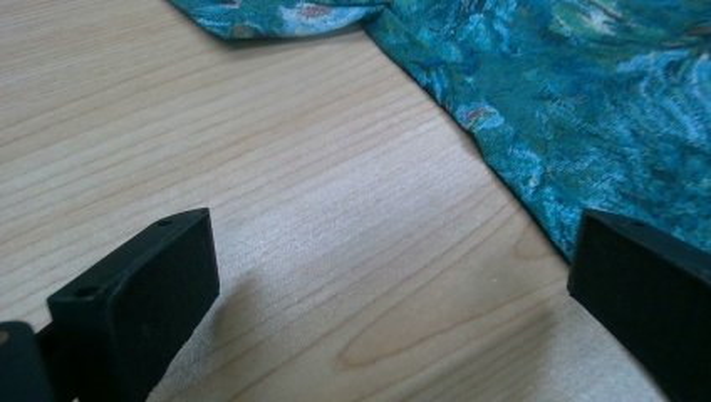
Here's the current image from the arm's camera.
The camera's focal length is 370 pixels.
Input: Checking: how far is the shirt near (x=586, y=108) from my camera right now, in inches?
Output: around 5.1in
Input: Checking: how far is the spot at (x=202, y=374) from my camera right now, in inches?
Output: around 3.6in
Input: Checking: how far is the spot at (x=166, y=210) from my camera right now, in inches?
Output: around 4.4in
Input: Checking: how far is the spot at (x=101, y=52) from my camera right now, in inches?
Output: around 5.7in
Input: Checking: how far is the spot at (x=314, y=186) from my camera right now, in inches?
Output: around 4.6in
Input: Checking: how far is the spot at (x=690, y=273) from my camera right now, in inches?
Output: around 2.4in
